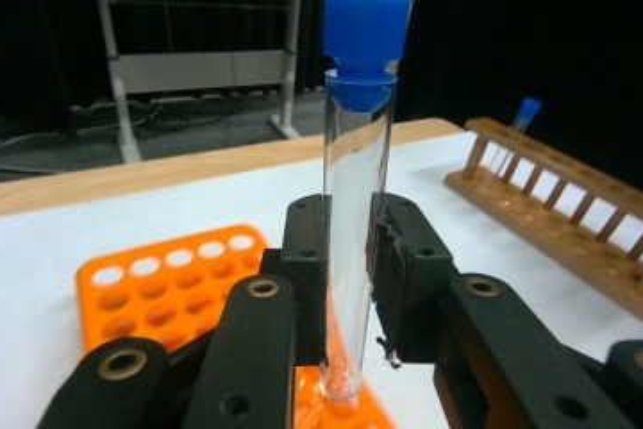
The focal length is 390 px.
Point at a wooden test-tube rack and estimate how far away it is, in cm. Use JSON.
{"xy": [640, 285], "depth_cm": 34.0}
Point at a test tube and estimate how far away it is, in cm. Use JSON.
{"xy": [358, 97], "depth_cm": 6.5}
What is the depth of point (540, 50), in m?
1.000
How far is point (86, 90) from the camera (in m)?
1.914
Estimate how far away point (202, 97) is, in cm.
222.7
